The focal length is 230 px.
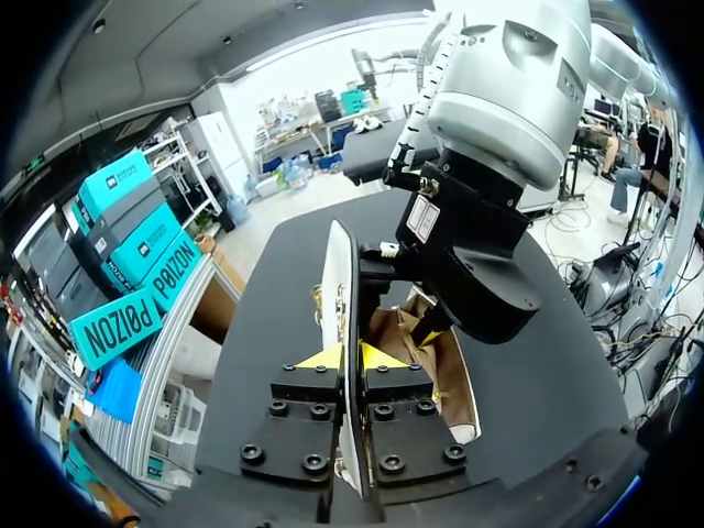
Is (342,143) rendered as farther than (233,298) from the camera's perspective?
Yes

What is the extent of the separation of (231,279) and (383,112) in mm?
4316

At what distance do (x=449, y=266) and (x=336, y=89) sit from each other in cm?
524.0

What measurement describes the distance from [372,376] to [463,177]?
0.373ft

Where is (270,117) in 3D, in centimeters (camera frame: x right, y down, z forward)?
(-183.6, -326.1, 428.7)

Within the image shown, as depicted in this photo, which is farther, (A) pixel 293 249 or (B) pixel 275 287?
(A) pixel 293 249

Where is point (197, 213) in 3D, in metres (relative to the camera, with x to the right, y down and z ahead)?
(-2.281, -0.709, 2.855)

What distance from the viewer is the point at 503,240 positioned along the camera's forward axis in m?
0.125

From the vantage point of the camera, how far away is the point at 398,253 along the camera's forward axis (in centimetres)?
16.0

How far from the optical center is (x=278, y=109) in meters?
4.199

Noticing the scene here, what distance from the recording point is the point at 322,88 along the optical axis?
12.807ft

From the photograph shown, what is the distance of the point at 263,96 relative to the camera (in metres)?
3.978

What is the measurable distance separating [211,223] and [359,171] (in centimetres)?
330.9

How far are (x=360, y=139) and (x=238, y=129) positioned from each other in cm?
387.6

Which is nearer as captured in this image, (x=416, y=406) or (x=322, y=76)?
(x=416, y=406)

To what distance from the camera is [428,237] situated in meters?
0.138

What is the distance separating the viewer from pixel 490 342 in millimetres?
102

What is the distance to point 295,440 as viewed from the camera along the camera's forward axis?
54 millimetres

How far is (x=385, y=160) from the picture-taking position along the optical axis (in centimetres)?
102.5

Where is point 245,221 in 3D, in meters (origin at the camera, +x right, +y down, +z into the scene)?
(-1.702, -0.648, 3.448)

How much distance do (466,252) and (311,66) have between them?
5.466 metres

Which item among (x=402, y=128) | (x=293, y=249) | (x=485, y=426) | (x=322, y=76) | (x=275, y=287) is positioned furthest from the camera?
(x=322, y=76)

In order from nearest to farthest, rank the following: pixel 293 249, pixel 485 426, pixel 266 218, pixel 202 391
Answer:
pixel 485 426, pixel 293 249, pixel 202 391, pixel 266 218
